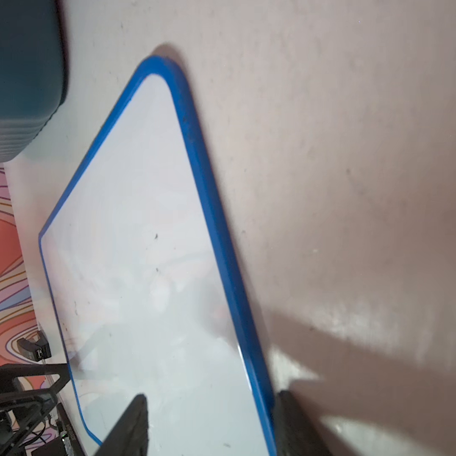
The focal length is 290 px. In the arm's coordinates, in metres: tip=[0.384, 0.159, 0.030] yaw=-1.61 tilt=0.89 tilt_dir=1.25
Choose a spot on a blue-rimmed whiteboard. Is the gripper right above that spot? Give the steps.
Blue-rimmed whiteboard: at (146, 286)
Going straight down, the gripper lands at: (256, 382)
Offset right in the image ~ -0.077 m
Offset up in the image ~ 0.013 m
Image right, in the arm's axes = (cos(yaw), sin(yaw)) = (cos(-1.61), sin(-1.61)) = (-0.039, -0.999)
Image up, in the arm's axes = (-sin(yaw), cos(yaw)) = (0.999, -0.039)
Move = offset right * image right + offset up * image up = -0.077 * (-0.039, -0.999) + 0.013 * (0.999, -0.039) = (0.016, 0.076) m
Goal = tip + move = (0.384, 0.159) + (0.016, 0.076) = (0.400, 0.235) m
Distance to move = sqrt(0.016**2 + 0.076**2) = 0.078 m
Lined up (within 0.02 m)? 0.078 >= 0.02, so no
